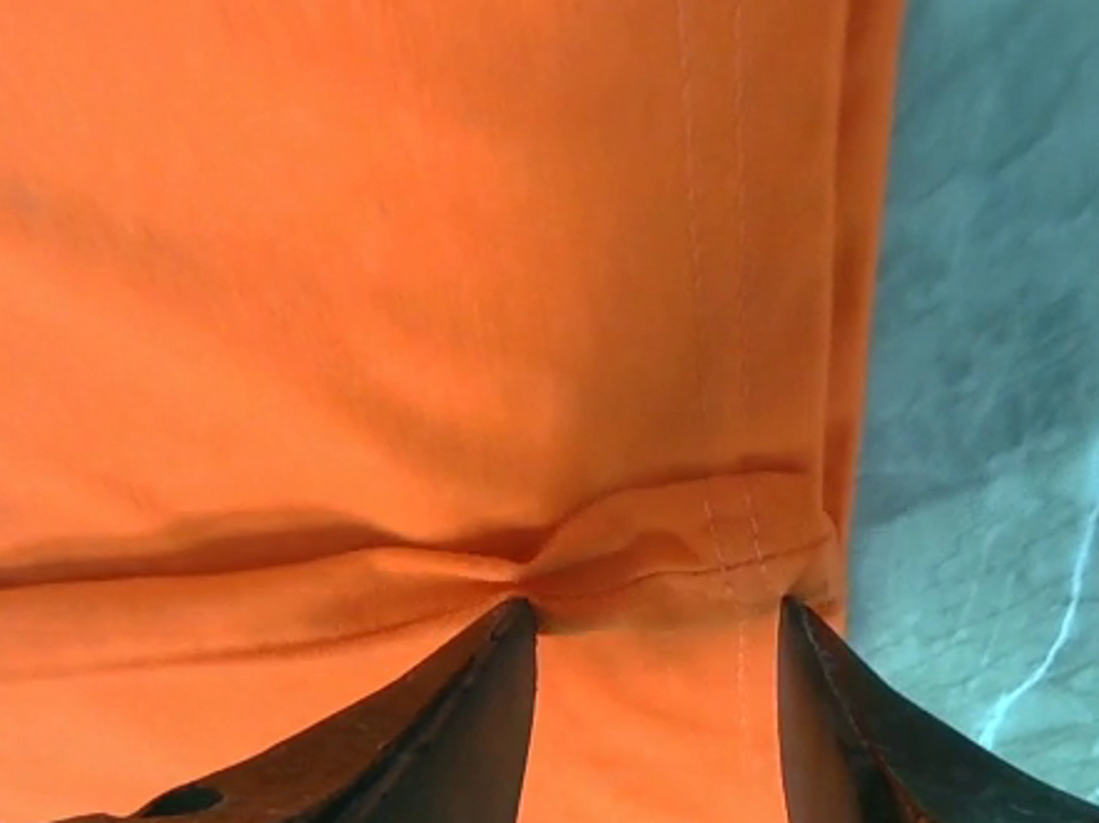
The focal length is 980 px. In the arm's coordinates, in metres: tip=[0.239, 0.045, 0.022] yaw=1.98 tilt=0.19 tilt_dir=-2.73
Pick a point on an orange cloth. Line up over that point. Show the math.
Orange cloth: pixel (360, 275)
Spot straight below the gripper: (654, 594)
Gap right in the picture ≈ -0.036 m
Gap up in the picture ≈ 0.053 m
Picture right, in the arm's axes = (cos(yaw), sin(yaw)) = (cos(1.98), sin(1.98)) = (-0.398, 0.917)
Picture up, in the arm's axes = (-sin(yaw), cos(yaw)) = (-0.917, -0.398)
Move = gap right × picture right + gap up × picture up = -0.036 × (-0.398, 0.917) + 0.053 × (-0.917, -0.398) = (-0.034, -0.054) m
Goal = tip + move = (0.239, 0.045) + (-0.034, -0.054) = (0.205, -0.009) m
Distance to move = √((-0.034)² + (-0.054)²) = 0.064 m
Lined up already (within 0.02 m)? 0.064 ≥ 0.02, so no
